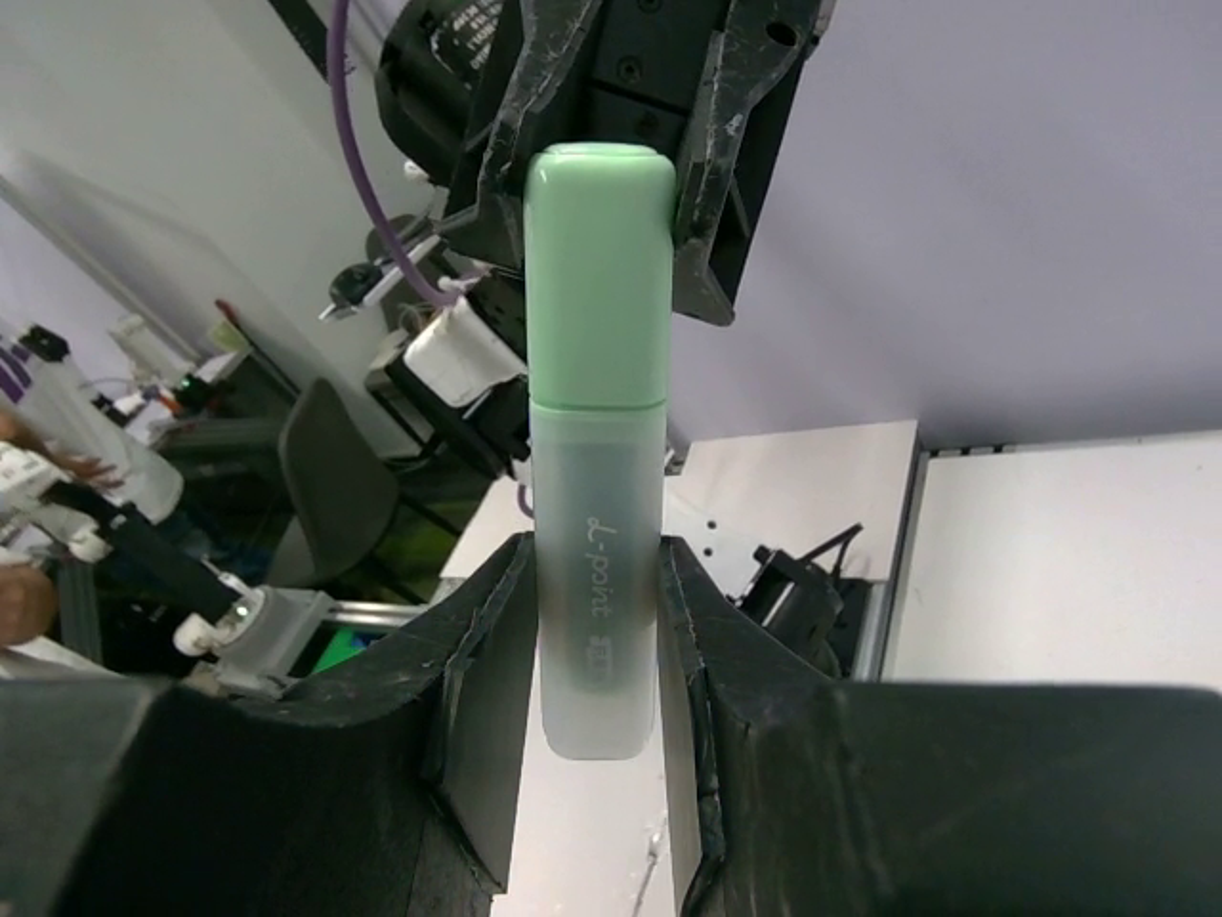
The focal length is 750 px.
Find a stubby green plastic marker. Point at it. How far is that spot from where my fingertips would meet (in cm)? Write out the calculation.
Where the fingertips would meet: pixel (598, 549), depth ≈ 14.9 cm
Stubby green plastic marker: pixel (600, 199), depth ≈ 12.0 cm
Ahead = object depth - fingertip depth = 12.0 - 14.9 = -2.9 cm
Right of the fingertips ≈ 0.1 cm
Down from the fingertips ≈ -6.0 cm
Total distance = sqrt(ahead^2 + right^2 + down^2) = sqrt((-2.9)^2 + 0.1^2 + (-6.0)^2) = 6.7 cm
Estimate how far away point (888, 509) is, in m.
0.71
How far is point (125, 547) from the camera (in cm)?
101.0
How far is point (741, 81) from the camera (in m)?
0.15
